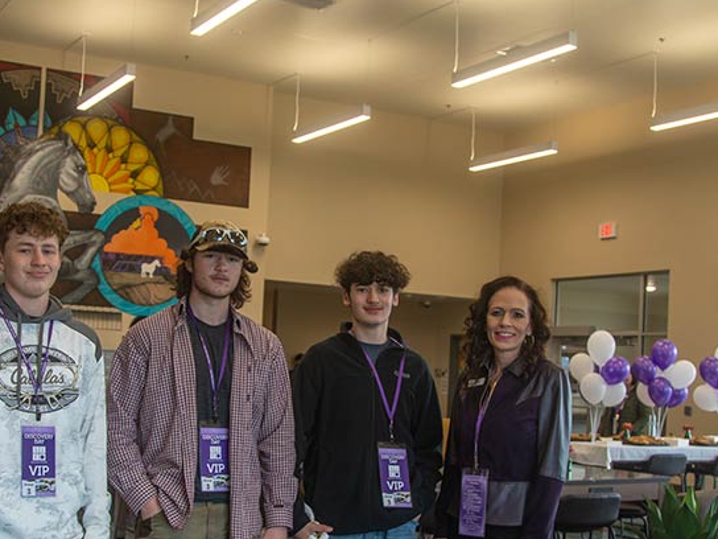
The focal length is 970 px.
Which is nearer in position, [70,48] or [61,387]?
[61,387]

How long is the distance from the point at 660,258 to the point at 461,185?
11.0 ft

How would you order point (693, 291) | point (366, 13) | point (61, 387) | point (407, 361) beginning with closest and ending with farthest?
point (61, 387), point (407, 361), point (366, 13), point (693, 291)

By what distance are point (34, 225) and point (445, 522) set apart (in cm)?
143

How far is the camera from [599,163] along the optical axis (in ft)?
44.1

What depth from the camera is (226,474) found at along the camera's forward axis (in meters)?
2.38

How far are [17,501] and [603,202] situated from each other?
39.4 feet

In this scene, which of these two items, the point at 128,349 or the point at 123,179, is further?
the point at 123,179

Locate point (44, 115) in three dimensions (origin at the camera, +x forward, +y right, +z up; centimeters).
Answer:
(1127, -369, 179)

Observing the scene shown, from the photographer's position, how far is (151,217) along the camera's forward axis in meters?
11.7

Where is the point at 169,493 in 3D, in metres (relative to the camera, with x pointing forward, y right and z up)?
(2.28, -0.46, -0.54)

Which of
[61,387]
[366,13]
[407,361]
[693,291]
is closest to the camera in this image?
[61,387]

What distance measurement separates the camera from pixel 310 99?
1330 cm

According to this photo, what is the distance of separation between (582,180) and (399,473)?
1156 centimetres

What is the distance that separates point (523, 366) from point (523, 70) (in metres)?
9.36

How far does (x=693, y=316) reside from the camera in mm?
11914

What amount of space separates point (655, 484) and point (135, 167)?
25.8ft

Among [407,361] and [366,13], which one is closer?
[407,361]

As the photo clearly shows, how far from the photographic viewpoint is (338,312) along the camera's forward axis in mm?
15068

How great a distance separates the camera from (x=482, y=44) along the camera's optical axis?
35.6 feet

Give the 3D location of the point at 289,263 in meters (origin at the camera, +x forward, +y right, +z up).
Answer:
(13.00, -0.94, 0.07)

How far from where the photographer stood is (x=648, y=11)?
32.1 ft

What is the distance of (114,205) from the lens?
1149 cm
